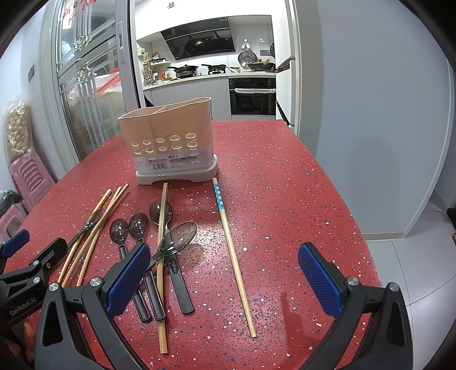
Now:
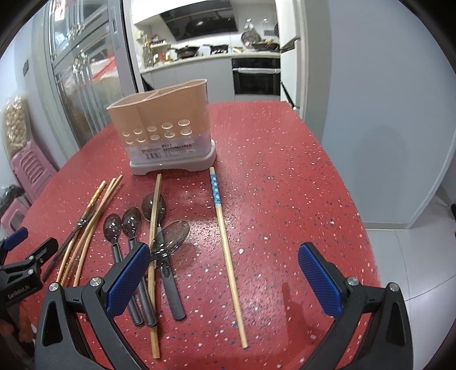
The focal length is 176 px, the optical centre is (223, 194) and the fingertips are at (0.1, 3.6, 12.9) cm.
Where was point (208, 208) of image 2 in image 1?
[212, 213]
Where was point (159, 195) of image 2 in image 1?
[166, 201]
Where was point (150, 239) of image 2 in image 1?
[158, 239]
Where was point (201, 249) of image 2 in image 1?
[207, 248]
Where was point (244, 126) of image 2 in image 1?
[242, 142]
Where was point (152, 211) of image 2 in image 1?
[160, 215]
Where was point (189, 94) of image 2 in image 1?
[196, 109]
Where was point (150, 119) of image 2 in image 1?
[159, 131]
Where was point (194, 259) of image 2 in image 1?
[201, 257]
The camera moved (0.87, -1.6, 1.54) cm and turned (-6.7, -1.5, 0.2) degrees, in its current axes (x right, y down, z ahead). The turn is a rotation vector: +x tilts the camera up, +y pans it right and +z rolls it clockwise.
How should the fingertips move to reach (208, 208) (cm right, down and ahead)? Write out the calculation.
In image 1: (212, 213)
Lens distortion: small
Corrected for the turn = (212, 213) rotated by (6.7, 1.5, -0.2) degrees = (217, 192)
Disparity in y = 192 - 208 = -16 px
Pixels from centre = 192 - 194 = -2 px
Depth = (focal length · move down - pixels from centre · move ahead) / disparity = (176 · (-1.6) - (-2) · 1.54) / (-16) = (-281.6 - (-3.08)) / (-16) = -278.52 / (-16) = 17.4 cm
Right of the camera = (x - centre x) · depth / focal length = (208 - 223) · 17.4 / 176 = -1.5 cm
Down from the camera = (y - centre y) · depth / focal length = (208 - 194) · 17.4 / 176 = 1.4 cm
Offset = (right, down, depth) - fingertips = (-1.5, 1.4, 17.4) - (0.1, 3.6, 12.9) = (-1.6, -2.2, 4.5) cm
Between the fingers? no
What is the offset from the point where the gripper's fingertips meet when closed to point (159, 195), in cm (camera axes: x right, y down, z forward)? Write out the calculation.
In image 1: (166, 201)
Lens distortion: small
Corrected for the turn = (166, 201) rotated by (6.7, 1.5, -0.2) degrees = (171, 181)
Disparity in y = 181 - 195 = -14 px
Pixels from centre = 181 - 194 = -13 px
Depth = (focal length · move down - pixels from centre · move ahead) / disparity = (176 · (-1.6) - (-13) · 1.54) / (-14) = (-281.6 - (-20.02)) / (-14) = -261.58 / (-14) = 18.7 cm
Right of the camera ≈ -7.2 cm
Down from the camera ≈ 0.1 cm
Offset = (right, down, depth) - fingertips = (-7.2, 0.1, 18.7) - (0.1, 3.6, 12.9) = (-7.3, -3.5, 5.8) cm
Between the fingers? no
